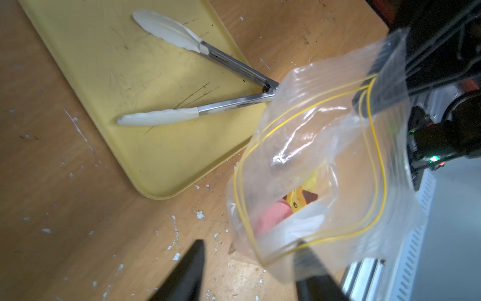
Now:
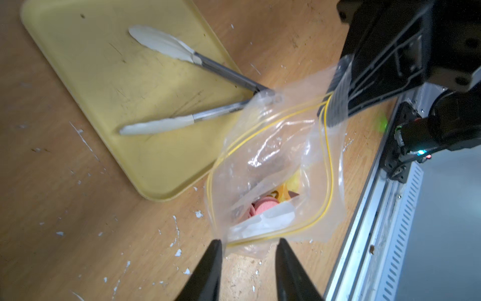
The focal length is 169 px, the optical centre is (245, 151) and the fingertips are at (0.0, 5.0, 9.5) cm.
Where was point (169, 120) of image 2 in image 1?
[172, 111]
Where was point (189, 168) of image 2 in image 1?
[191, 165]
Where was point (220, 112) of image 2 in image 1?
[227, 106]
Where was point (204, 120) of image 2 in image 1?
[209, 114]
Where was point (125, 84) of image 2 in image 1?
[126, 71]
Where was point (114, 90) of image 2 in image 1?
[114, 77]
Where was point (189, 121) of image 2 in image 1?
[193, 114]
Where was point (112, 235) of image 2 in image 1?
[104, 234]
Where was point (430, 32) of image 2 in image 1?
out of view
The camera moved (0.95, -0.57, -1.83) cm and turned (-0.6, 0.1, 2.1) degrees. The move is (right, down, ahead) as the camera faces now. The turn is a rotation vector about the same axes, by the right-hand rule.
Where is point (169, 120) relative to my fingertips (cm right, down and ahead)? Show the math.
Match in image 1: (172, 111)
Lens distortion: small
With the camera's turn undone = (172, 111) rotated by (0.6, -0.1, -2.1) degrees = (170, 112)
Shift in y = 112 - 120 = -8 px, too small to triangulate
Depth ~ 22.3 cm
Right of the camera ~ -10.0 cm
Down from the camera ~ -3.9 cm
From the fingertips = (right, down, depth) - fingertips = (-10.0, -3.9, 22.3) - (0.0, 5.0, 9.5) = (-10.0, -8.9, 12.8) cm
Between the fingers? no
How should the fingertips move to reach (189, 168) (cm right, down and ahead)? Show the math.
Match in image 1: (191, 165)
Lens distortion: small
With the camera's turn undone = (191, 165) rotated by (0.6, -0.1, -2.1) degrees = (191, 165)
Shift in y = 165 - 168 = -3 px, too small to triangulate
Depth ~ 24.4 cm
Right of the camera ~ -8.1 cm
Down from the camera ~ 2.3 cm
From the fingertips = (right, down, depth) - fingertips = (-8.1, 2.3, 24.4) - (0.0, 5.0, 9.5) = (-8.1, -2.7, 14.9) cm
Between the fingers? no
